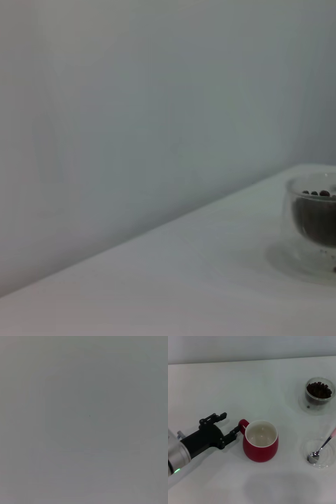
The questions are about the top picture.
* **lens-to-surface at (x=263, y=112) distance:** 74.2 centimeters
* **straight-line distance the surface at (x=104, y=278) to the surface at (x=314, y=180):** 23.9 centimeters
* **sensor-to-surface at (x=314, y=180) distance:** 48.9 centimeters
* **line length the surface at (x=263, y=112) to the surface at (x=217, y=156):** 12.2 centimeters
